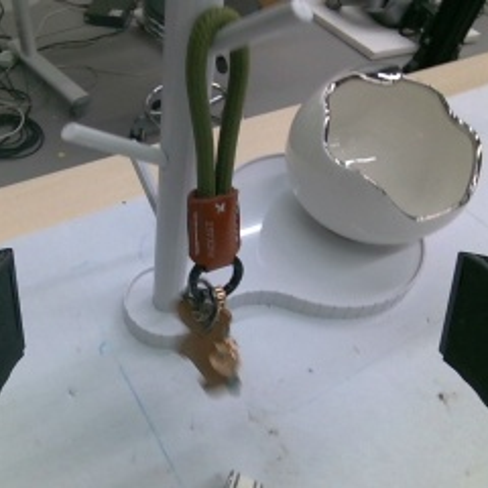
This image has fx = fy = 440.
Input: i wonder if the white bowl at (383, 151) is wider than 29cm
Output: no
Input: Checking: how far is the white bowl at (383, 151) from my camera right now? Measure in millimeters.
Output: 357mm
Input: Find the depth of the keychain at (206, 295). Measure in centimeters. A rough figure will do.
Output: 20cm
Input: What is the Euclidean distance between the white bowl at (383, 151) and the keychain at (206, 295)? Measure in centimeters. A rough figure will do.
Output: 24cm
